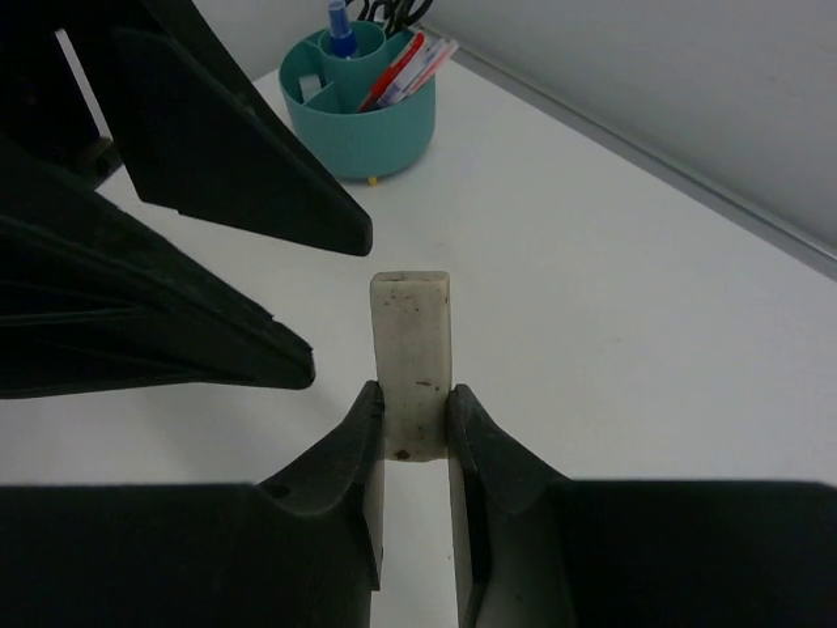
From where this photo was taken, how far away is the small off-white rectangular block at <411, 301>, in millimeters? It's about 131 millimeters away.
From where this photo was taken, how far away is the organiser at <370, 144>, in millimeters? It's about 475 millimeters away.
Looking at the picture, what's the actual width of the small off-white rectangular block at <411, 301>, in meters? Maybe 0.020 meters.
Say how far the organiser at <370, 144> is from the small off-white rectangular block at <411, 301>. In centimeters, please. Around 38.0 centimeters, point to point.
